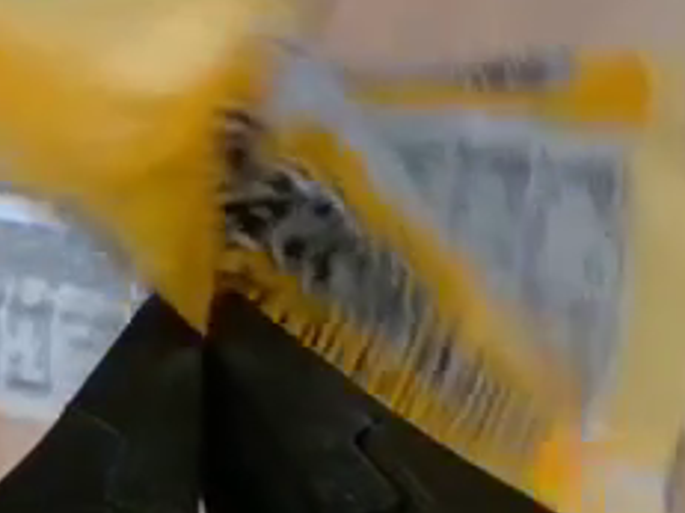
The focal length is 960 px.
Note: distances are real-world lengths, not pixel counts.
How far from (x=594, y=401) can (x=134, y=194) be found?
0.106 metres

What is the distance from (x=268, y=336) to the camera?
0.093 m

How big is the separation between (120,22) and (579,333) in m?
0.109

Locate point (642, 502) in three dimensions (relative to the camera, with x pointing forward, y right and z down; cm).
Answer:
(17.2, 4.6, 3.9)

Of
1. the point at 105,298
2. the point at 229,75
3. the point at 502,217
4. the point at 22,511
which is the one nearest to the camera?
the point at 22,511

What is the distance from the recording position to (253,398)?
0.263ft

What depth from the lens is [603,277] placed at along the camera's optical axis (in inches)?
6.93

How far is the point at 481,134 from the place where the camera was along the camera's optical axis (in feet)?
0.608

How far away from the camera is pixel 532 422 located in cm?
15.9

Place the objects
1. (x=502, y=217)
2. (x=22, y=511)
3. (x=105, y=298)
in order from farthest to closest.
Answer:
1. (x=105, y=298)
2. (x=502, y=217)
3. (x=22, y=511)

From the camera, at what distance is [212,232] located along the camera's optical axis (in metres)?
0.090

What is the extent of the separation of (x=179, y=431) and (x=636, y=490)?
4.60 inches

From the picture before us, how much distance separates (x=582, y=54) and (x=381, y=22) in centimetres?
5.4

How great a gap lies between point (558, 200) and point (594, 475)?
0.153ft

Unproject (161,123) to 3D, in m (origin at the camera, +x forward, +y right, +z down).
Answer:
(0.084, -0.016, -0.012)

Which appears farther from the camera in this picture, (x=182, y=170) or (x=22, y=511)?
(x=182, y=170)

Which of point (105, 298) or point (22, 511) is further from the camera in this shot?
point (105, 298)

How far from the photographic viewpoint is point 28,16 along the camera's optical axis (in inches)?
3.42

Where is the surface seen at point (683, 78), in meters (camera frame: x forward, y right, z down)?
(0.277, 0.087, -0.048)

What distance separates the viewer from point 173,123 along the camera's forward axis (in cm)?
8.4

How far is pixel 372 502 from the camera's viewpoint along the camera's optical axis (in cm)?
6.4

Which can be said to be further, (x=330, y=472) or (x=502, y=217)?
(x=502, y=217)

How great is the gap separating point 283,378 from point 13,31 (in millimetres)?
41
